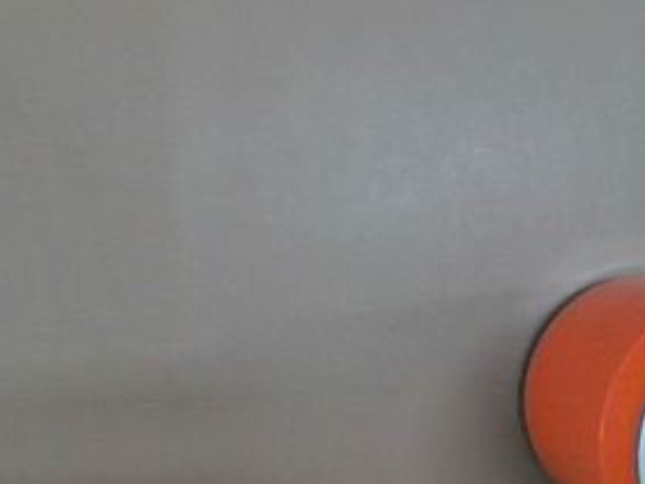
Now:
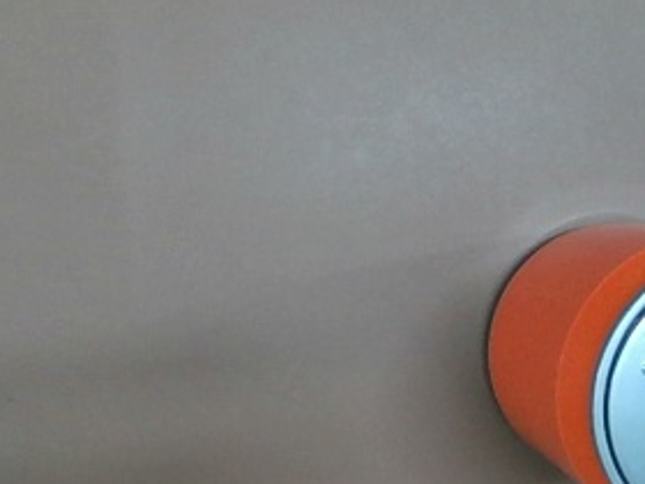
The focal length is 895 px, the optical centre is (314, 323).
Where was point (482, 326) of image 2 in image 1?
[519, 368]
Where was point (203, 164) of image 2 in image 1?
[255, 198]
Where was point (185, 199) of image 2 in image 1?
[236, 231]
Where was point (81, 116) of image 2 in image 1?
[140, 146]
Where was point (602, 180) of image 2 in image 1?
[641, 232]
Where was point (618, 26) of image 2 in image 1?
out of view
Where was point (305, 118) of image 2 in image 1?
[356, 159]
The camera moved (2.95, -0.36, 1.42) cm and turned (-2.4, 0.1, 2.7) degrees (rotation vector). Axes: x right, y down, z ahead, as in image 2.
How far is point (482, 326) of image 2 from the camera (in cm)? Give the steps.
In image 1: (519, 368)
Lens distortion: small
Without the rotation = (519, 368) rotated by (2.4, -0.1, -2.7) degrees = (518, 321)
Disparity in x = 518 - 482 = 36 px
Pixels from centre = 518 - 314 = 204 px
Depth = (focal length × move right - pixels from centre × move ahead) / disparity = (895 × 2.95 - 204 × 1.42) / 36 = (2640.25 - 289.68) / 36 = 2350.57 / 36 = 65.3 cm
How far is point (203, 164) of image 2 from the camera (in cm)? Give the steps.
In image 1: (255, 198)
Lens distortion: small
Without the rotation = (255, 198) rotated by (2.4, -0.1, -2.7) degrees = (246, 163)
Disparity in x = 246 - 203 = 43 px
Pixels from centre = 246 - 314 = -68 px
Depth = (focal length × move right - pixels from centre × move ahead) / disparity = (895 × 2.95 - (-68) × 1.42) / 43 = (2640.25 - (-96.56)) / 43 = 2736.81 / 43 = 63.6 cm
